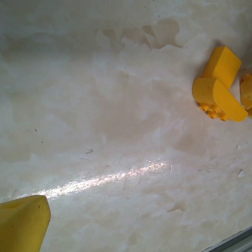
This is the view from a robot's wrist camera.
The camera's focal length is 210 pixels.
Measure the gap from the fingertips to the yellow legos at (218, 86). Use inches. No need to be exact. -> approx 6 in
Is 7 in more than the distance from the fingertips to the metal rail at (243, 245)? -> Nope.
